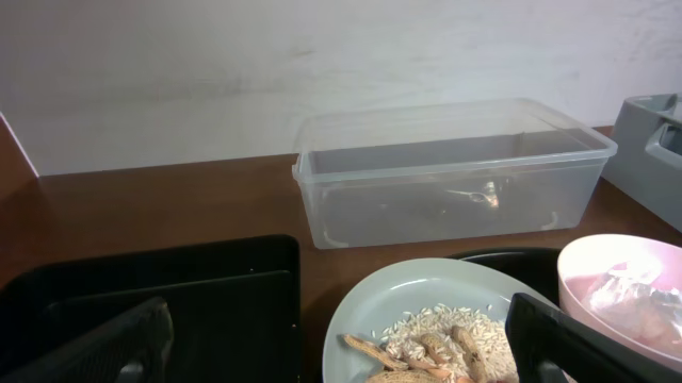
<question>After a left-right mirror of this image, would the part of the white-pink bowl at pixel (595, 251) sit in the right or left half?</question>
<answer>left</answer>
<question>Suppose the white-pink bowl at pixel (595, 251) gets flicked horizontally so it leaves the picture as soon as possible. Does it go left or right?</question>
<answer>right</answer>
